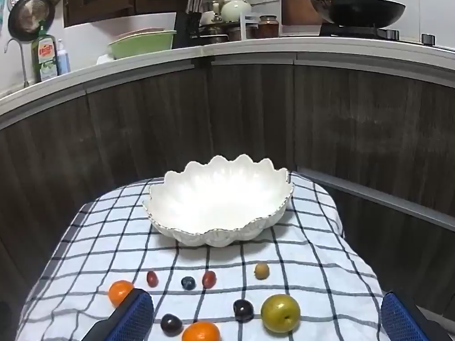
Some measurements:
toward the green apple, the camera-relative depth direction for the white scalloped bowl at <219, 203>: closer
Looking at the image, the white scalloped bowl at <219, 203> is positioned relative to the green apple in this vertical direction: up.
